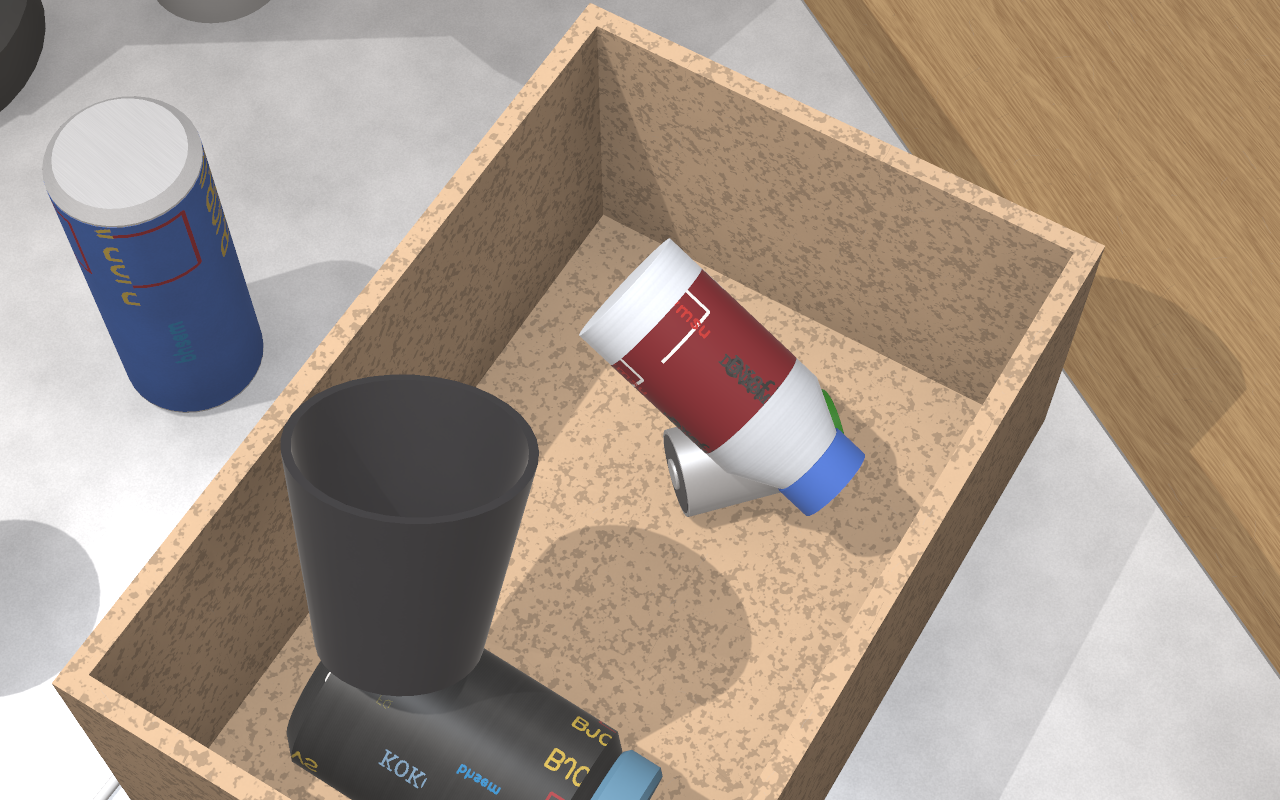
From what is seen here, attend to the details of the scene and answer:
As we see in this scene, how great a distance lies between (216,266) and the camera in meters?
0.72

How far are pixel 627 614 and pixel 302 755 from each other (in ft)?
0.45

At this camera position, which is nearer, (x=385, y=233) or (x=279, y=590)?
(x=279, y=590)

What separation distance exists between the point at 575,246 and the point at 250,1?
18.6 cm

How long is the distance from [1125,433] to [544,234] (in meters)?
0.92

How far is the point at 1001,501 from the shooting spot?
2.531ft

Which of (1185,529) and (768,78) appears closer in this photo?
(768,78)

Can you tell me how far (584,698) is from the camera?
28.77 inches

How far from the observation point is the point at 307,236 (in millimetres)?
830

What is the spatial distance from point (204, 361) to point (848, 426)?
241 mm

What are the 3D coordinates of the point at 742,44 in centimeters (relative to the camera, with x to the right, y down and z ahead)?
(4.3, -15.0, 87.7)

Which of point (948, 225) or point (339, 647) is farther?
point (948, 225)

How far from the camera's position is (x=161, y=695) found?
2.181 ft

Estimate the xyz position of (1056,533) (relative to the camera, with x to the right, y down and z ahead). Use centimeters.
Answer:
(15.4, 4.9, 76.5)

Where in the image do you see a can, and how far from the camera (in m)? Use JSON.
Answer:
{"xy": [155, 250], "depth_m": 0.693}

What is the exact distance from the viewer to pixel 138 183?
0.68 m

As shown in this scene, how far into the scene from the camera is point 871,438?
0.78 metres

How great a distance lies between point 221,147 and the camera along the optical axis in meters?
0.85
